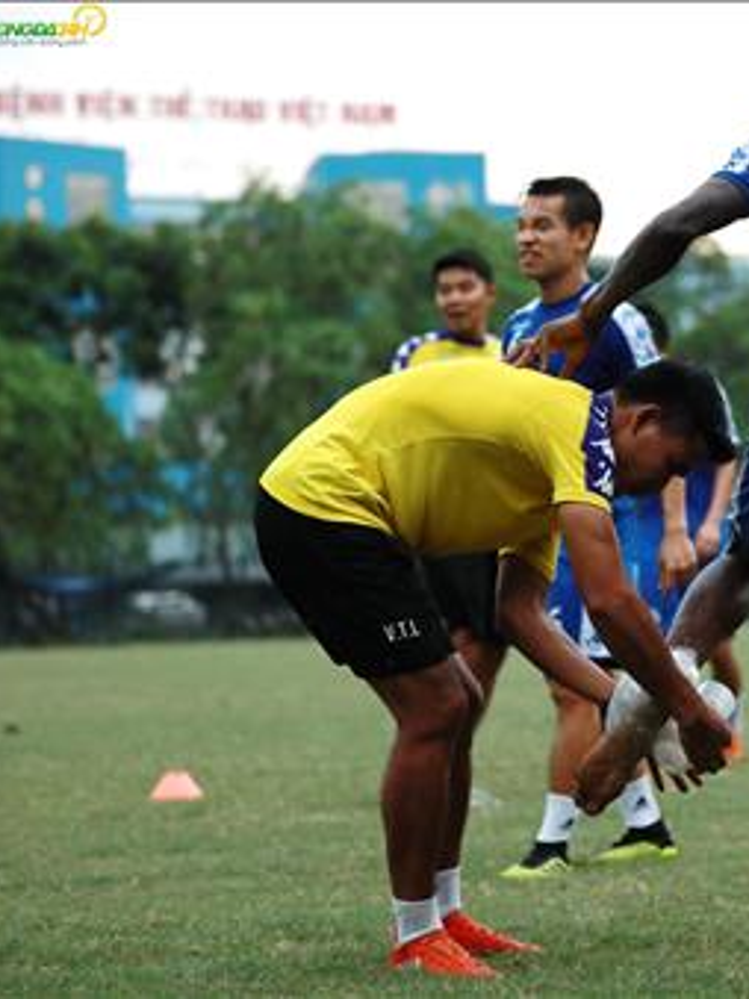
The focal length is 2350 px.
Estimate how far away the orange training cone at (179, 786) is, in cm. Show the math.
Endpoints: (149, 794), (203, 793)
True size ≈ 28.6 cm
Apparent size = √((203 − 149)² + (794 − 793)²) = 54 px
Distance = focal length × true size ÷ apparent size = 2350 × 28.6 ÷ 54 = 1244.6 cm
